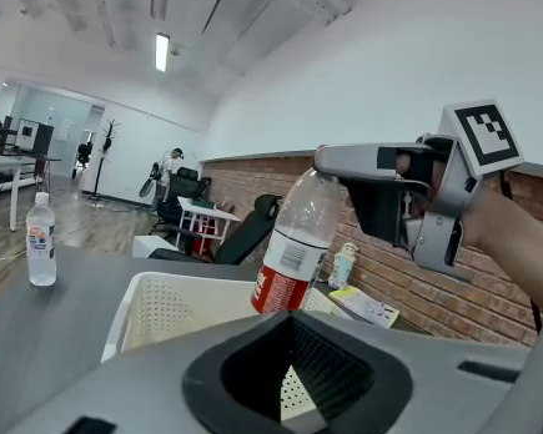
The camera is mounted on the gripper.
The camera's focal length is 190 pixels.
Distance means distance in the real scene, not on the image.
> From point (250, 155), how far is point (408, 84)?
~60.0 inches
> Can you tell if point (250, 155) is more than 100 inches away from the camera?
No
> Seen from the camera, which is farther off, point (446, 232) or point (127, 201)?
Point (127, 201)
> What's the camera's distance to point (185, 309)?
~12.4 inches
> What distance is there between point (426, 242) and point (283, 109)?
~66.4 inches
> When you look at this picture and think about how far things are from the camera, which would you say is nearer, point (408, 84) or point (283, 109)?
Point (408, 84)
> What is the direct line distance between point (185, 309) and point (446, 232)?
~15.5 inches
